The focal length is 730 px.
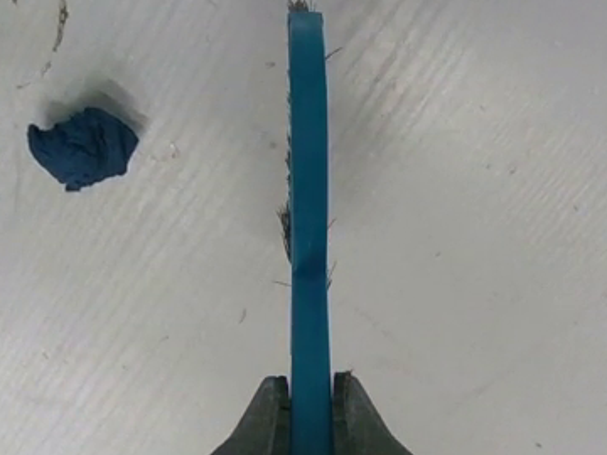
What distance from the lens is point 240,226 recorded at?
0.927 ft

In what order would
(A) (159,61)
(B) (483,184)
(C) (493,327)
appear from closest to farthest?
(A) (159,61) → (B) (483,184) → (C) (493,327)

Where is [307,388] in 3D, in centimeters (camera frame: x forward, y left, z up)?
(11.2, -0.1, -2.5)

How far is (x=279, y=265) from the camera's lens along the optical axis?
0.290 m

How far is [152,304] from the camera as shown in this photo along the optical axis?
11.67 inches

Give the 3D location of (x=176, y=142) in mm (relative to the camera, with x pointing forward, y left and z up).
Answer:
(268, 46, 30)

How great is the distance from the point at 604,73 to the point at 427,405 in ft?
0.511

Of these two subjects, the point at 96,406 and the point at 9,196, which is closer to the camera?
the point at 9,196

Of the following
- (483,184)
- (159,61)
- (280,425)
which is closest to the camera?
(280,425)

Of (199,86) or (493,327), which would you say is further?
(493,327)

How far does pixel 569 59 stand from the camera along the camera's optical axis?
258mm

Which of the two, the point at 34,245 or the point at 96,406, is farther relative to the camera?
the point at 96,406

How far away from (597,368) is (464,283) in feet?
0.256

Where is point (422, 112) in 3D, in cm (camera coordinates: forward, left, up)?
(26.5, -4.3, 4.1)

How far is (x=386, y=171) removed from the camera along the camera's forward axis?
27.4cm

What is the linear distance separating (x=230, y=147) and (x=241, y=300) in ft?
0.213

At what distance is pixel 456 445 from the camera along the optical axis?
1.089ft

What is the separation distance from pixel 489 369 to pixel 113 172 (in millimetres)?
177

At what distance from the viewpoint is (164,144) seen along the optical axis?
0.268 metres

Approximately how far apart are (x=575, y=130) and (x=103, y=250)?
0.602ft

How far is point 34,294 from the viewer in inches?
11.55

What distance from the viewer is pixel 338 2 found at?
0.816 feet

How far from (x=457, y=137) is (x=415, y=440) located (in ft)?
0.477
